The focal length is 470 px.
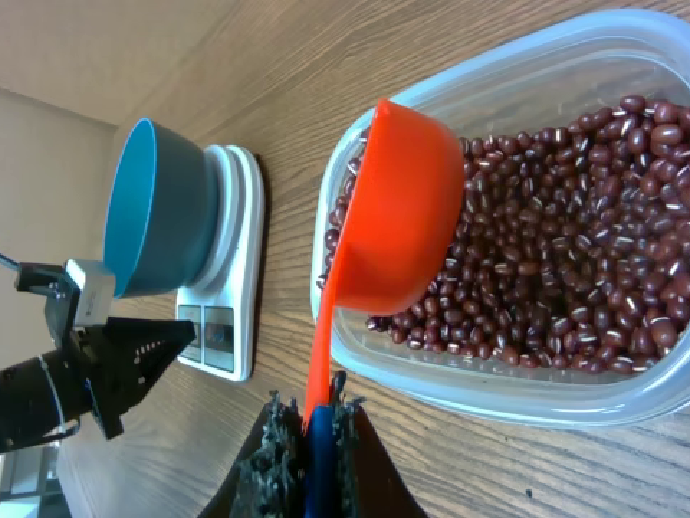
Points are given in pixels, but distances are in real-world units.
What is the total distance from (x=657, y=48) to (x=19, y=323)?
1201 mm

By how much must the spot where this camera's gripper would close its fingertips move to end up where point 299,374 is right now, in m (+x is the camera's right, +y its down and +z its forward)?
(-0.030, 0.051, 0.248)

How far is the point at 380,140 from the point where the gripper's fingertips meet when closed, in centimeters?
7.7

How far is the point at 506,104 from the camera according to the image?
0.568ft

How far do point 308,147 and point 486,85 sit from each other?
234 mm

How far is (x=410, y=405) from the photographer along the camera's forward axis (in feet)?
0.848

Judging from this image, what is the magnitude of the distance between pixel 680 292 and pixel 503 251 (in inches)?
2.52

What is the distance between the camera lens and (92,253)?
40.92 inches

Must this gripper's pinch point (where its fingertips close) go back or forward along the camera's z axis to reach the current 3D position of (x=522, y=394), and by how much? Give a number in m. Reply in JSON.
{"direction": "forward", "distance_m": 0.037}

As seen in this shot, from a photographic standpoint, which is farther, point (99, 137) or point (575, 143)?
point (99, 137)

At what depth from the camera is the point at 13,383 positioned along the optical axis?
31.4 centimetres

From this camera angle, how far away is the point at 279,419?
77 mm

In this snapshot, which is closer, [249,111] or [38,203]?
[249,111]

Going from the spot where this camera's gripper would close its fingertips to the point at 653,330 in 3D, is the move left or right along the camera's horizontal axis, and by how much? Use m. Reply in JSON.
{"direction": "right", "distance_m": 0.091}

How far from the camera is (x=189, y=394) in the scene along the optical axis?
1.633ft

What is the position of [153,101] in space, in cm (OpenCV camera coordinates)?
(-35.4, -29.0, 84.3)

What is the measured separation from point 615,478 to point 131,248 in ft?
1.491

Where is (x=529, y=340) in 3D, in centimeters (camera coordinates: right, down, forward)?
(6.8, 3.0, 17.3)

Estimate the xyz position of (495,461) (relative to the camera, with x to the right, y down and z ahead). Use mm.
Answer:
(68, 92, 215)

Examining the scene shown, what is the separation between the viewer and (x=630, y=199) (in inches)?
6.28

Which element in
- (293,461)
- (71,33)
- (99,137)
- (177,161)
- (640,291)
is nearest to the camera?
(293,461)

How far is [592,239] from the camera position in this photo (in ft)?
0.559

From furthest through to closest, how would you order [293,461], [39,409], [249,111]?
[249,111] → [39,409] → [293,461]

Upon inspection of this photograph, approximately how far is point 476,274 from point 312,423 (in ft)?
0.428

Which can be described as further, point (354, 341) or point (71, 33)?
point (71, 33)

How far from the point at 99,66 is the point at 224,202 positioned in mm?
581

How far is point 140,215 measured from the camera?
0.492 metres
